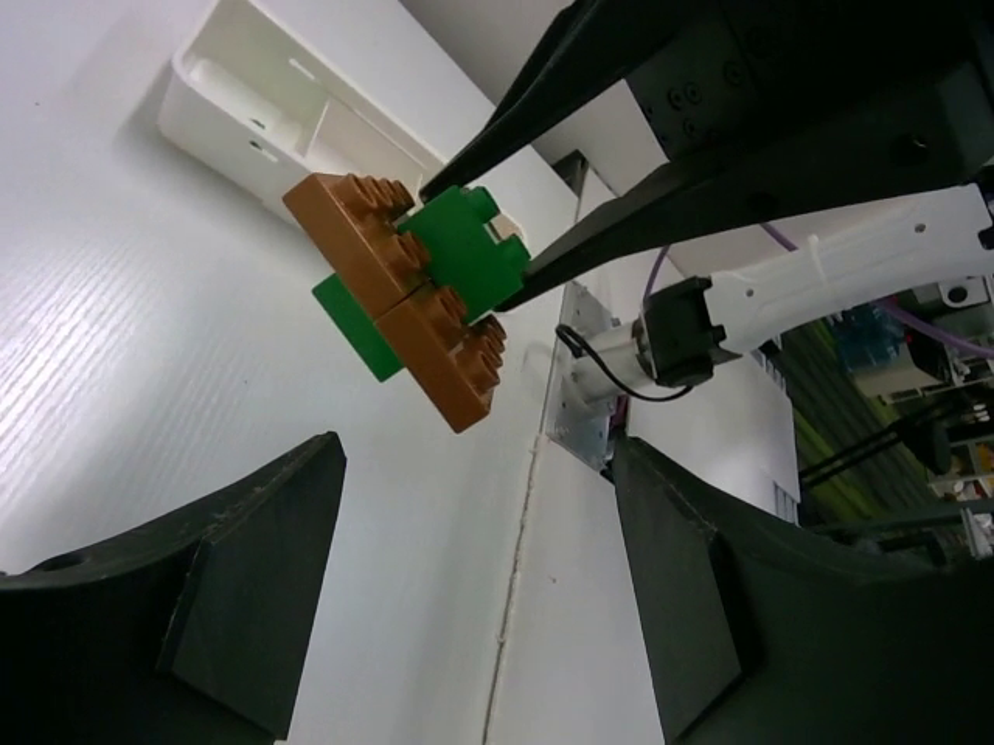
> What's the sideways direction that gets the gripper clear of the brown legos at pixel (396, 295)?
right
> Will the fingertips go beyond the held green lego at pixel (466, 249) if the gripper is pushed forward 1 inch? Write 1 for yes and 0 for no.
0
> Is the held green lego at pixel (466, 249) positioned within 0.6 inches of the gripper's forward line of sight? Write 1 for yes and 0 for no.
0
